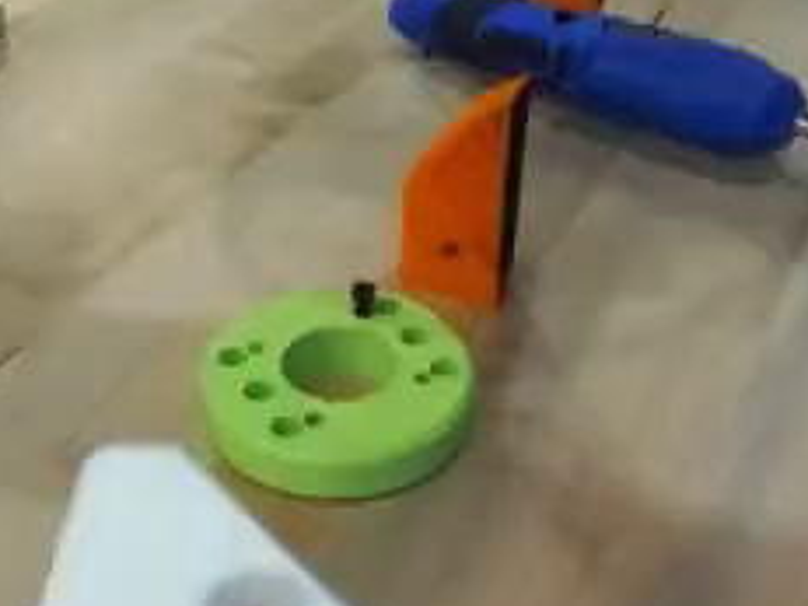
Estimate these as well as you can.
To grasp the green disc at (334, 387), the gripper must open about 0.084m.
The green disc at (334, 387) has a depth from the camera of 0.429m.
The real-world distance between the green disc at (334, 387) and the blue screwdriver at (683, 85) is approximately 0.227m.
